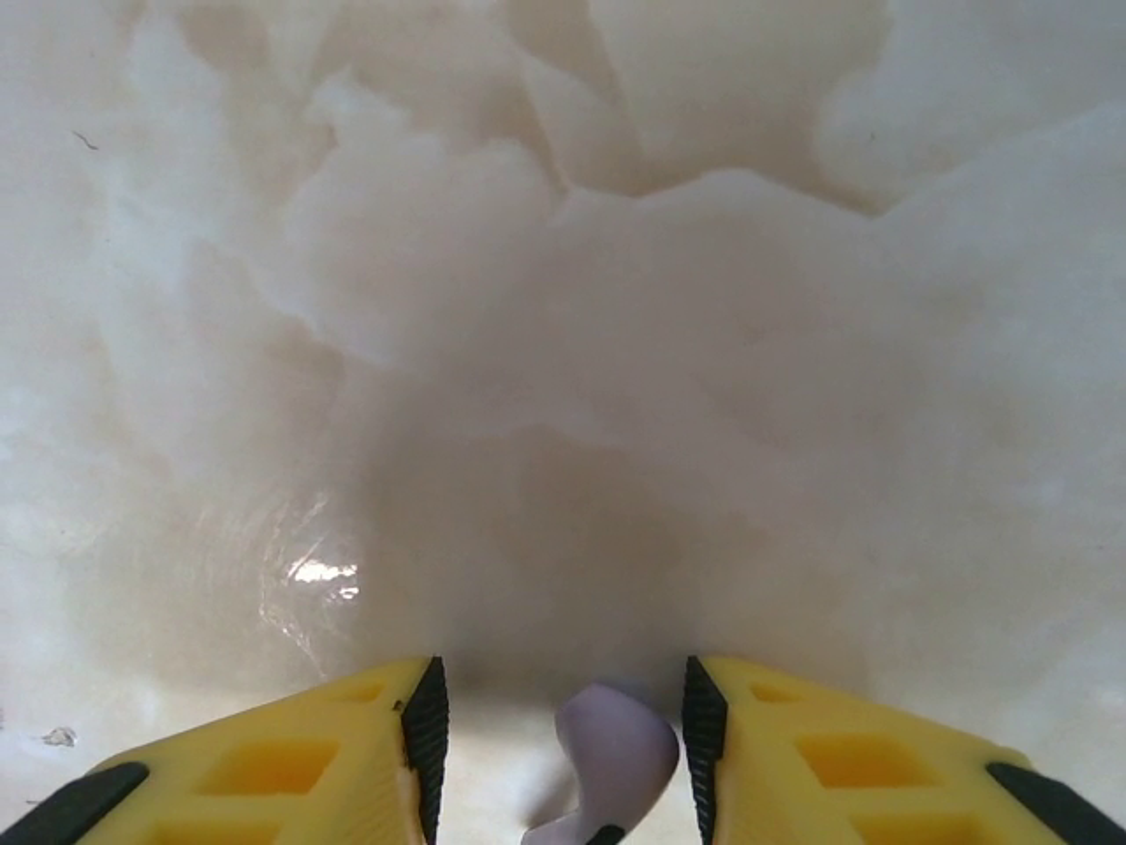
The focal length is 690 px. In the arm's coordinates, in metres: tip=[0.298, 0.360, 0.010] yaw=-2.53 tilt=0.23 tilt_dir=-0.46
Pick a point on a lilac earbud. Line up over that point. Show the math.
Lilac earbud: pixel (623, 749)
Where the gripper would land: (568, 691)
Error right in the picture ~ 0.007 m
Error up in the picture ~ -0.005 m
Picture right, in the arm's axes = (cos(yaw), sin(yaw)) = (cos(-2.53), sin(-2.53)) = (-0.819, -0.574)
Picture up, in the arm's axes = (-sin(yaw), cos(yaw)) = (0.574, -0.819)
Move = error right * picture right + error up * picture up = 0.007 * (-0.819, -0.574) + (-0.005) * (0.574, -0.819) = (-0.009, 0.000) m
Target = tip + move = (0.298, 0.360) + (-0.009, 0.000) = (0.289, 0.360) m
Distance to move = sqrt((-0.009)**2 + 0.000**2) = 0.009 m
Already lined up (within 0.02 m)? 0.009 < 0.02, so yes
